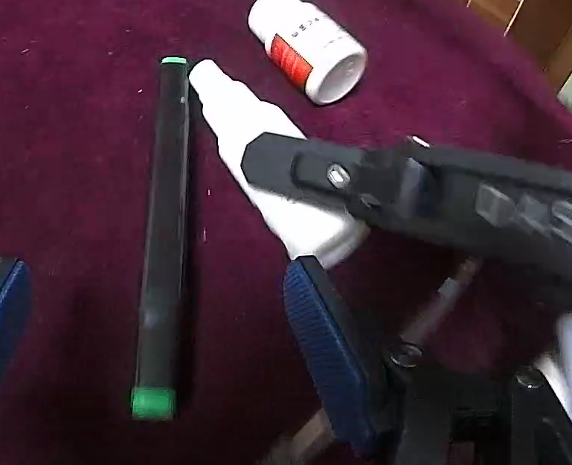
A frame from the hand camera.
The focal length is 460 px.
Can the camera see the long black marker right now? (Y/N)

Y.

Please report the distance between the lens and point (236,185).

Roughly 175 millimetres.

How far is point (151,400) from point (383,301)?

Roughly 90 millimetres.

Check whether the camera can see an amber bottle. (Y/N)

N.

